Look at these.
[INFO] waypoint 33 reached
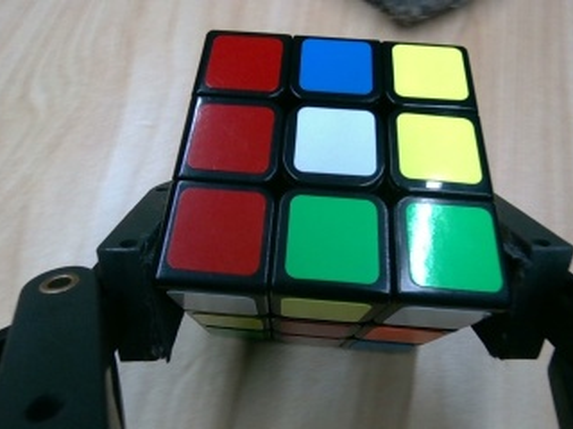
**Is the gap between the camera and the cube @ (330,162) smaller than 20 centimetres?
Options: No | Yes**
Yes

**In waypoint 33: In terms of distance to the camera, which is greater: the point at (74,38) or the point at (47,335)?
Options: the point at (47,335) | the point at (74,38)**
the point at (74,38)

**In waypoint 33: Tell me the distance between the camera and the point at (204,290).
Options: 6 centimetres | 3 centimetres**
6 centimetres

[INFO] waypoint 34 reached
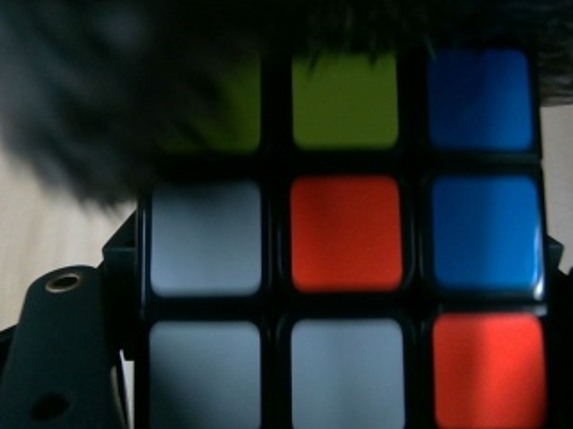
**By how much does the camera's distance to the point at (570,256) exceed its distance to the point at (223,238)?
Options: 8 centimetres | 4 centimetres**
8 centimetres

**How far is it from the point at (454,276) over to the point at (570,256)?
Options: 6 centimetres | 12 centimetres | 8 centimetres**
12 centimetres

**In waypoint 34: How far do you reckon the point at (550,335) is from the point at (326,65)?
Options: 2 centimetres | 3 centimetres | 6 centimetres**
6 centimetres

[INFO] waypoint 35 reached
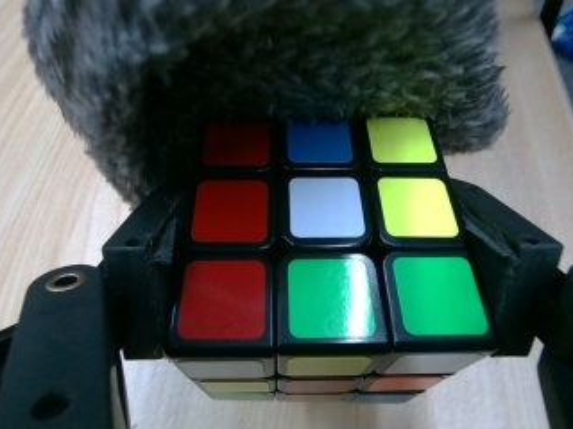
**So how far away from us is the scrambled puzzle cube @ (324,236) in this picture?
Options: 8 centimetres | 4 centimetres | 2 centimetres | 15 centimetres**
8 centimetres

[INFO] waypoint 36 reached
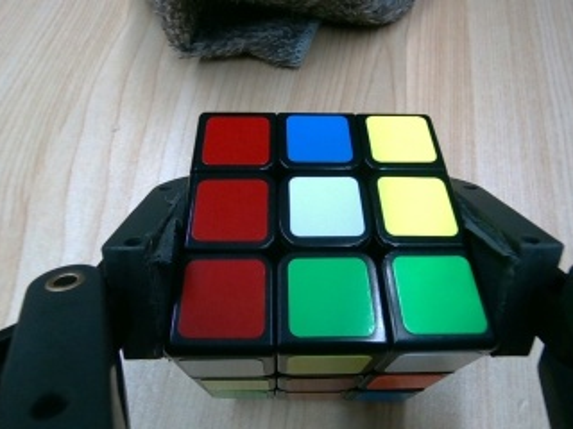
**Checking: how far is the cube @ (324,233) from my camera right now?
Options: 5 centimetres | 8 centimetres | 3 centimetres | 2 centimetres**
8 centimetres

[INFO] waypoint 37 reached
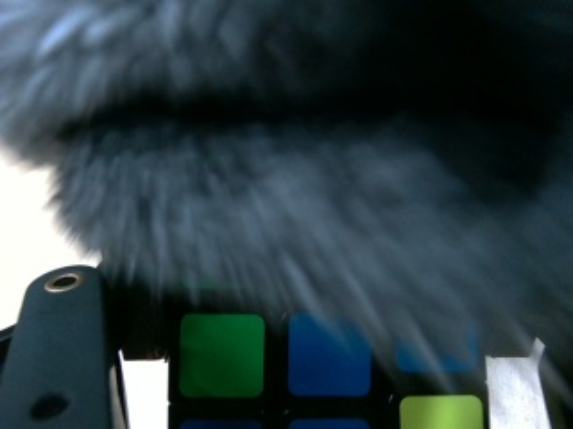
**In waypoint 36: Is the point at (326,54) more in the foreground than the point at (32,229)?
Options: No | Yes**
No

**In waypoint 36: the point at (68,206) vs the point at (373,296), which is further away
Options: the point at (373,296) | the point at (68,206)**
the point at (68,206)

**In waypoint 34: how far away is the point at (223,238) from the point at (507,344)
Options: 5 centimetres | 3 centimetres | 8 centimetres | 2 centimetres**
5 centimetres

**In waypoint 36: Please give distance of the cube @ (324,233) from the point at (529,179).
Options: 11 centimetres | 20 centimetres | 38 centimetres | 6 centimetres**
11 centimetres

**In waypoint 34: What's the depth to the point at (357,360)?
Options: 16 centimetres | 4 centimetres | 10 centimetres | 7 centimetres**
7 centimetres

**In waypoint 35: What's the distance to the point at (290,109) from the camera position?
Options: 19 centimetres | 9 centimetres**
9 centimetres

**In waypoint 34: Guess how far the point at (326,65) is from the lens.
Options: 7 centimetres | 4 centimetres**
7 centimetres

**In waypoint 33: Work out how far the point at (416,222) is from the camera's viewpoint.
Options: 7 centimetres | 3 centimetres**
7 centimetres

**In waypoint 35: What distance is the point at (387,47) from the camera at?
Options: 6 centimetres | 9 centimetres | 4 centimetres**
9 centimetres

